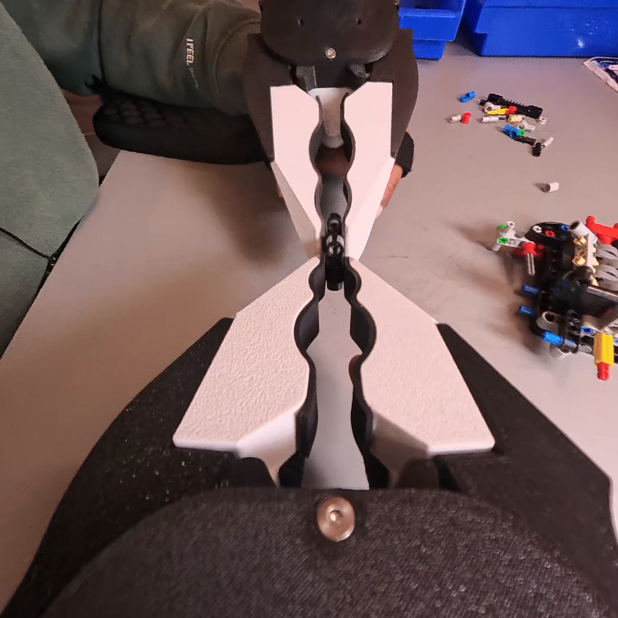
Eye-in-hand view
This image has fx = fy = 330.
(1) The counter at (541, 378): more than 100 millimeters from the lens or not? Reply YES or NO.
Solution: YES
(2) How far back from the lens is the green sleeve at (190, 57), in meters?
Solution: 0.267 meters
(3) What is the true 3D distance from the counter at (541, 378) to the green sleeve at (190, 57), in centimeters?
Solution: 34.7 centimeters
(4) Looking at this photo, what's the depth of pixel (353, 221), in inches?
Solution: 6.2 inches
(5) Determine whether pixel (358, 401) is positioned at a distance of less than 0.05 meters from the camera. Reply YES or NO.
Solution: NO
